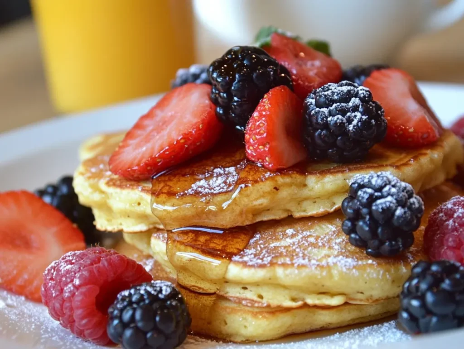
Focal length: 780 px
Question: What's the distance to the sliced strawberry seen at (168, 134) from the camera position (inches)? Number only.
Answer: 9.2

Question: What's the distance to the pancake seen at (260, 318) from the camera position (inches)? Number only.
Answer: 8.4

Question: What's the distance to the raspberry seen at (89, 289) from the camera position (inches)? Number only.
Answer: 8.2

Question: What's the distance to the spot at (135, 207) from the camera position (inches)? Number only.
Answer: 9.3

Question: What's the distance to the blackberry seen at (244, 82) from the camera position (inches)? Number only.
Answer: 8.8

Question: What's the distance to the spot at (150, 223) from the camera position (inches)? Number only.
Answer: 9.3

